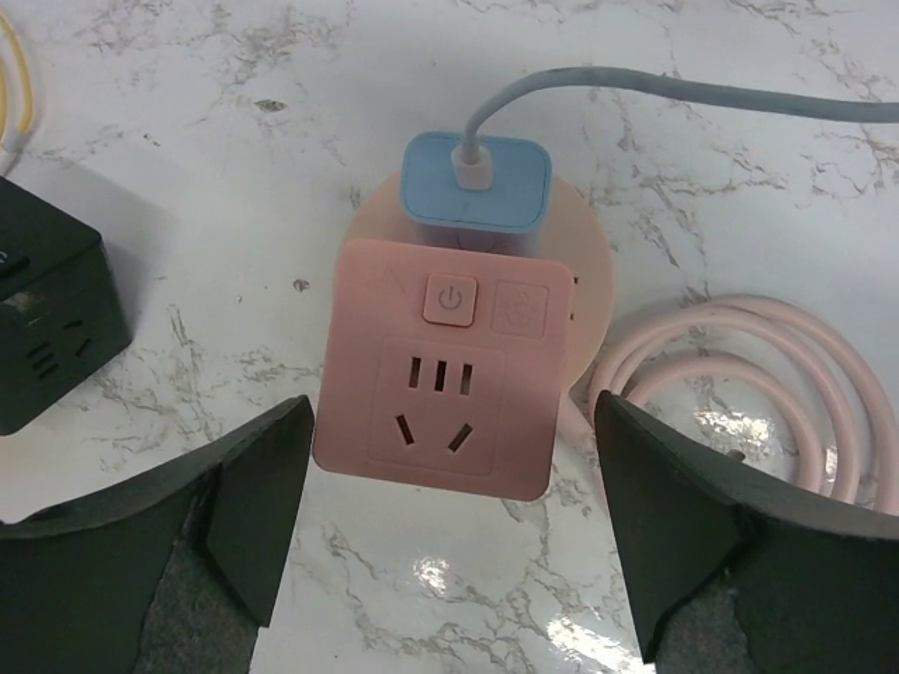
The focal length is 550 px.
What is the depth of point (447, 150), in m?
0.15
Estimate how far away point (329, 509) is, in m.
0.22
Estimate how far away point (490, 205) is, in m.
0.15
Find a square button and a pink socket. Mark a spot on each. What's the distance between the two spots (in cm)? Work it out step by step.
Square button: pixel (451, 295), depth ~ 13.4 cm
Pink socket: pixel (444, 378), depth ~ 13.4 cm
Gap in the image plane ~ 2.0 cm
Depth gap = 13.4 - 13.4 = 0.0 cm
Total distance = sqrt(gap in the image plane**2 + depth gap**2) = sqrt(2.0**2 + 0.0**2) = 2.0 cm
